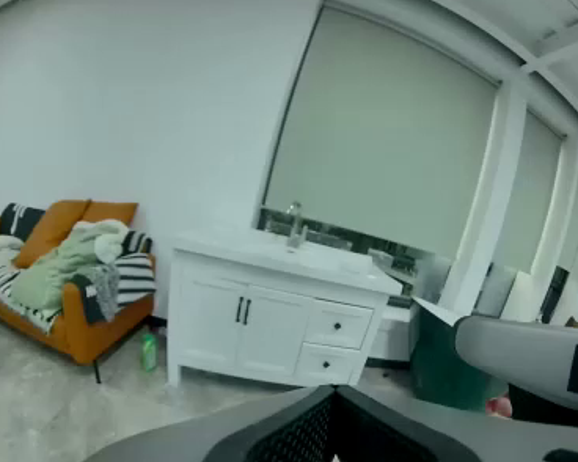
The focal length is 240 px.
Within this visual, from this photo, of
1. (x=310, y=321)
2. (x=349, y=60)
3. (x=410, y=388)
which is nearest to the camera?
(x=310, y=321)

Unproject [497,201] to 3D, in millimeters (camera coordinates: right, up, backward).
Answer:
(1555, 282, -1394)

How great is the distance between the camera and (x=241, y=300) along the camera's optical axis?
1015 millimetres

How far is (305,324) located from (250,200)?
0.801 meters

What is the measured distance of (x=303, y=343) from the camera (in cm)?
102.5

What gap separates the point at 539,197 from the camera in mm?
1500

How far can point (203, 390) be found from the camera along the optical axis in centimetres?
108.0

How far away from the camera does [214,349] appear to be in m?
1.041

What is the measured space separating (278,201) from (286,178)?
0.543 feet

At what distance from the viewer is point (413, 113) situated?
4.951 feet

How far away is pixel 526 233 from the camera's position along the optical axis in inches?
60.36

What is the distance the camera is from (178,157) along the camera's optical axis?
1.443 metres

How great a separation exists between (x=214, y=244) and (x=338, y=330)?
670mm

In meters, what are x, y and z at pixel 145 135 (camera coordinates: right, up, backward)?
(-0.928, 0.621, -1.438)

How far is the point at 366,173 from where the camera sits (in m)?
1.561

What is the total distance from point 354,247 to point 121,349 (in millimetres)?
1694

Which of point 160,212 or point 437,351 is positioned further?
point 160,212

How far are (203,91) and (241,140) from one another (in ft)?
1.354

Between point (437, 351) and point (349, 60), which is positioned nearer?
point (437, 351)

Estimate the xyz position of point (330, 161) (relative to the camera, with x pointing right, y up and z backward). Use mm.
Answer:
(269, 476, -1572)

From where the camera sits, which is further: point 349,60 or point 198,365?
point 349,60

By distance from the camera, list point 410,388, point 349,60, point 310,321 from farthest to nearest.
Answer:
point 349,60 > point 410,388 > point 310,321

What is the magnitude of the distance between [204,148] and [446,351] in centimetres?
182.7
